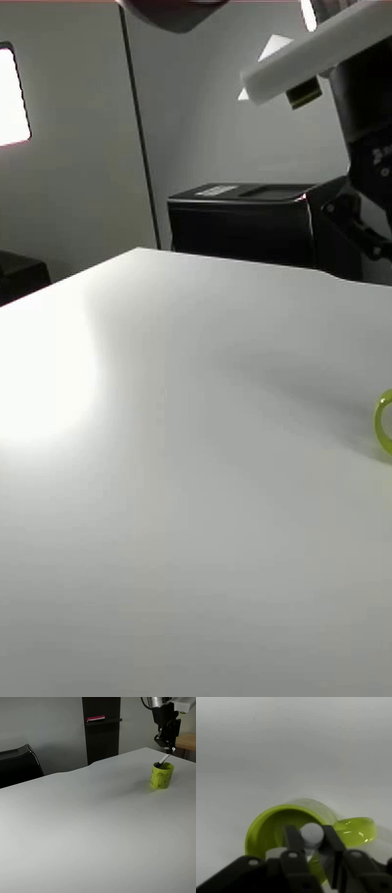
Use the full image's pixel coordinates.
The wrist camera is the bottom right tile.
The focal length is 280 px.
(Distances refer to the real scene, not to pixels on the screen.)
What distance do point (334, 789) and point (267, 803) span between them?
0.085m

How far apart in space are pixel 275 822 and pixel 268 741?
10.8 centimetres

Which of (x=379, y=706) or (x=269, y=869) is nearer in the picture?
(x=269, y=869)

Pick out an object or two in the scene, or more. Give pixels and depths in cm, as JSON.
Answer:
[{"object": "mug", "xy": [259, 827], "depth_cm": 26.6}]

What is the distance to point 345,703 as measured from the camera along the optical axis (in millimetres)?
330

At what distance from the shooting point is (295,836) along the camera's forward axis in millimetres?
151

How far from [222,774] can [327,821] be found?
170 mm

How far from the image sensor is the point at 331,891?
1.120 ft

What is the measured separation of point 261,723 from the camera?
0.351 metres

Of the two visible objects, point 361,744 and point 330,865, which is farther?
point 361,744

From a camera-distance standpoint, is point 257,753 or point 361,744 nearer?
point 361,744

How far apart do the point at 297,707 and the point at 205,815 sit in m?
0.185

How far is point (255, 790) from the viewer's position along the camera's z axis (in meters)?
0.359

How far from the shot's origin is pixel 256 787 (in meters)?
0.358

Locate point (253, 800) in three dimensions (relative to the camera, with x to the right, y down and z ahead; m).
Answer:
(-0.053, 0.007, 0.360)

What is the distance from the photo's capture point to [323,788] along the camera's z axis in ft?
1.119

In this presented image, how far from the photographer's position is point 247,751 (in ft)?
1.172

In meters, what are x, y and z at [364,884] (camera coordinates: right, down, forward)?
(0.025, 0.032, 0.101)
